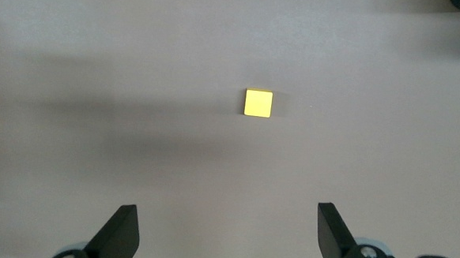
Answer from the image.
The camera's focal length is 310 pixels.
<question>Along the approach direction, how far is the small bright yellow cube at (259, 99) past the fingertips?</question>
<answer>about 43.6 cm</answer>
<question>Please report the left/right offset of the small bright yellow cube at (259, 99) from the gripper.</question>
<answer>right 3.6 cm</answer>
